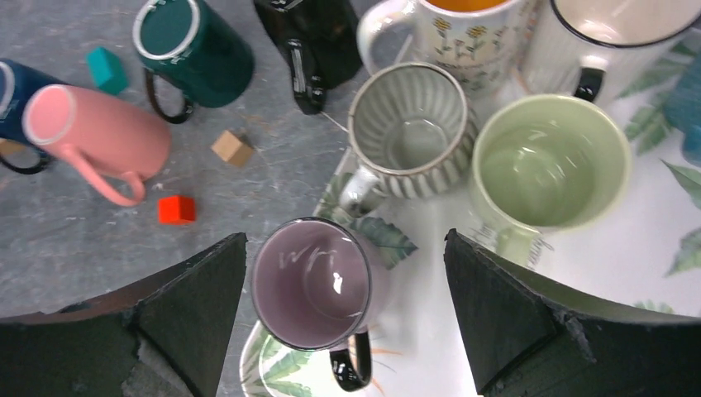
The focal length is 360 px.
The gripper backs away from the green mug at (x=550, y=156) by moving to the left.
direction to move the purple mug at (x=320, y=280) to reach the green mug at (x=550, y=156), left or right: right
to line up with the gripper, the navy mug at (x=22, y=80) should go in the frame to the right.
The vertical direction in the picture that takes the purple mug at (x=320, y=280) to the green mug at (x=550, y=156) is up.
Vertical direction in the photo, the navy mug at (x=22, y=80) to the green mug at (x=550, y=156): down.
